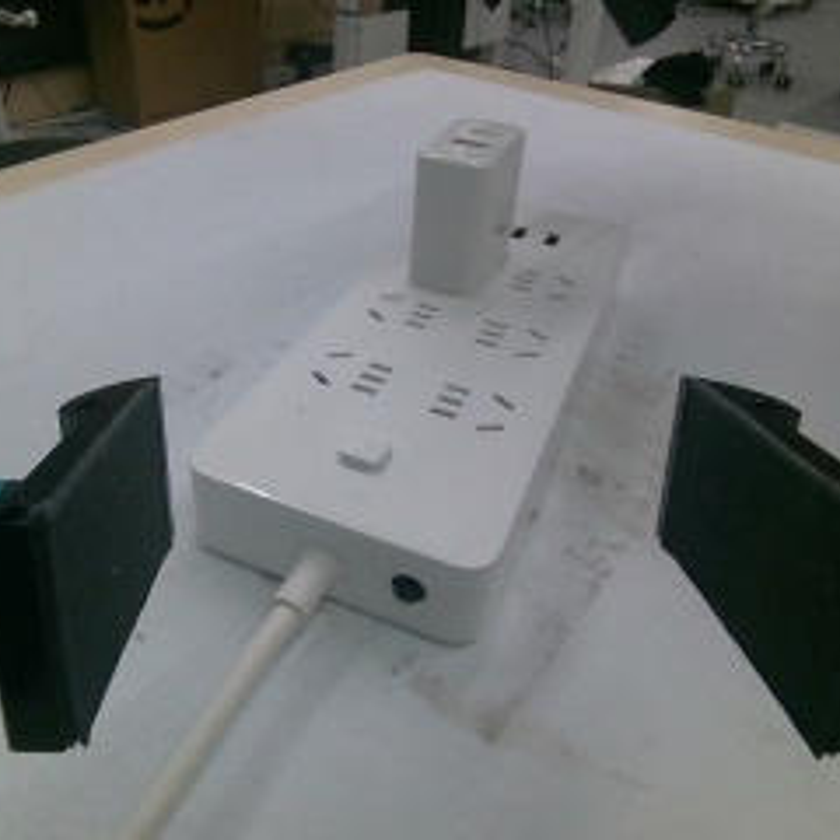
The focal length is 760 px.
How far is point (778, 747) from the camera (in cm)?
17.5
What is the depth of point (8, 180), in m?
0.448
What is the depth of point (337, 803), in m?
0.163
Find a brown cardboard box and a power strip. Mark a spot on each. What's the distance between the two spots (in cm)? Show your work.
Brown cardboard box: pixel (176, 47), depth ≈ 253.0 cm
Power strip: pixel (372, 463), depth ≈ 20.0 cm
Difference in the image plane ≈ 138.9 cm
Depth difference = 253.0 - 20.0 = 233.0 cm
Distance = √(difference in the image plane² + depth difference²) = √(138.9² + 233.0²) = 271.3 cm
